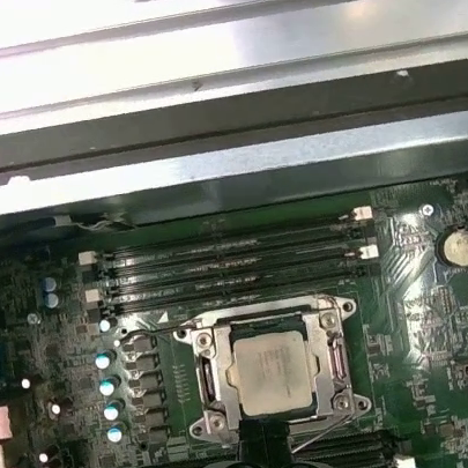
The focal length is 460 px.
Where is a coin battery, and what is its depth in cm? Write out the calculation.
Location: (459, 246)
Endpoints: (457, 267), (459, 226)
Size in pixels = sqrt((459 - 457)^2 + (267 - 226)^2) = 41 px
Physical size ≈ 2.2 cm
Depth = focal length * physical size / size in pixels = 460 * 2.2 / 41 = 24.7 cm
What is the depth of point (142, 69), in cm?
28.4
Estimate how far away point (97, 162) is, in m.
0.109
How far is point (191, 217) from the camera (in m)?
0.249
